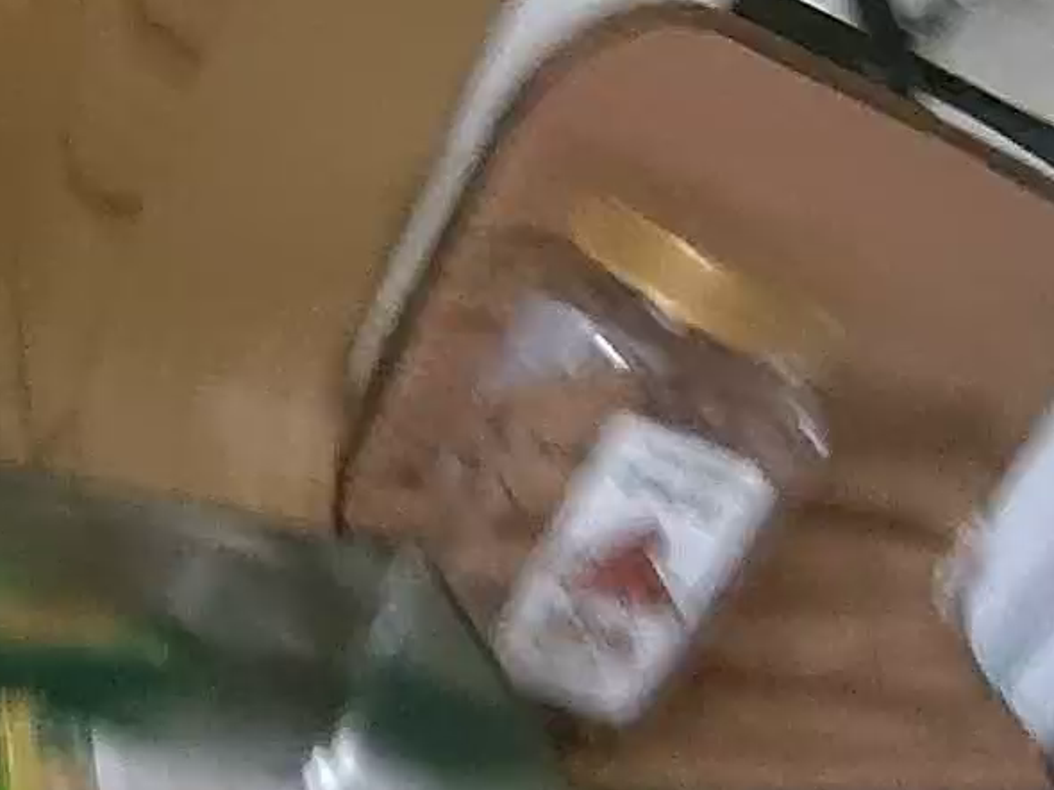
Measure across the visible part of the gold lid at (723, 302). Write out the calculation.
Actual span ≈ 8.7 cm
Opposite edges: (569, 220), (827, 357)
Span in the image = √((827 - 569)² + (357 - 220)²) = 292 px
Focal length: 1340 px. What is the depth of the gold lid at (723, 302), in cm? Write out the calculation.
Depth = focal length × actual span / span in the image = 1340 × 8.7 / 292 = 39.9 cm
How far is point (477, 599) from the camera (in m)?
0.40
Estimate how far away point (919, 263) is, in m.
0.51
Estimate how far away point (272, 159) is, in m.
0.40
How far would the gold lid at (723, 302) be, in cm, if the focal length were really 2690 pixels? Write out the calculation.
Depth = focal length × actual span / span in the image = 2690 × 8.7 / 292 = 80.1 cm
